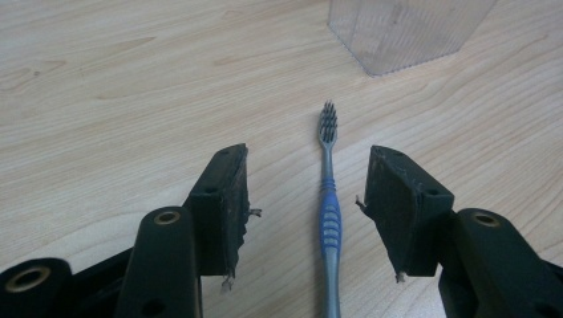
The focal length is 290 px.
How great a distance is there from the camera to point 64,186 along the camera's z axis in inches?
6.93

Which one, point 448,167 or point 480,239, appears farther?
point 448,167

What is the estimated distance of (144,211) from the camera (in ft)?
0.559

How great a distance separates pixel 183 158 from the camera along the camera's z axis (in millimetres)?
190

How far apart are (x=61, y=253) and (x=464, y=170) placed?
0.252 meters

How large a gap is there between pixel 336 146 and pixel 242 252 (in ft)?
0.310

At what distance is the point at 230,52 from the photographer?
0.244m

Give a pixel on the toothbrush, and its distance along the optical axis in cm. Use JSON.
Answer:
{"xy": [329, 215], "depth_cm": 16.2}

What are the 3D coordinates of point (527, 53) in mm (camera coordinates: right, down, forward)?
(226, -97, 263)

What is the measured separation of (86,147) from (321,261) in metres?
0.168

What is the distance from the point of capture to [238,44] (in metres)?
0.250

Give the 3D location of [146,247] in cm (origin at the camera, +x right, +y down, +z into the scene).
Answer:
(-2.9, 1.9, 6.1)

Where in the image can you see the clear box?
(405, 31)

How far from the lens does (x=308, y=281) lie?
155mm

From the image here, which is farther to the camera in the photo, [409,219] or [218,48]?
[218,48]

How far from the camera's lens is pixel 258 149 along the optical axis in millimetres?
196

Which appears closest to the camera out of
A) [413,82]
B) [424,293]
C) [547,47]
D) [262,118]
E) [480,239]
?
[480,239]

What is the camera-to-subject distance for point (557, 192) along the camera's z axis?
0.191 meters

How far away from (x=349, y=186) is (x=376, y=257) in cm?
4.6
